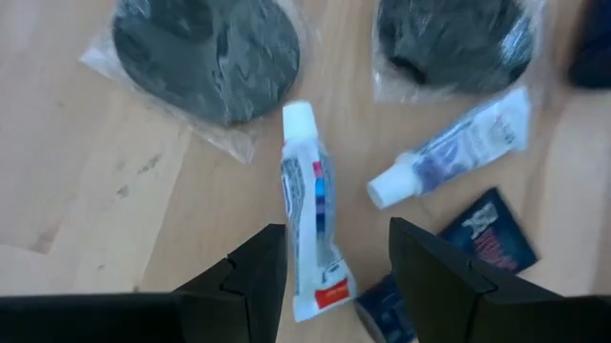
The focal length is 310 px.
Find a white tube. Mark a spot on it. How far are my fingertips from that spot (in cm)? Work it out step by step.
Where the fingertips would meet: at (336, 228), depth ≈ 11.0 cm
White tube: at (489, 133), depth ≈ 15.8 cm
Forward = object depth - fingertip depth = 15.8 - 11.0 = 4.8 cm
Right of the fingertips ≈ 8.3 cm
Down from the fingertips ≈ -4.0 cm
Distance = √(forward² + right² + down²) = √(4.8² + 8.3² + (-4.0)²) = 10.4 cm
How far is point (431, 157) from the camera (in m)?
0.15
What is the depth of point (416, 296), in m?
0.08
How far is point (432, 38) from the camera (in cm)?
17.5
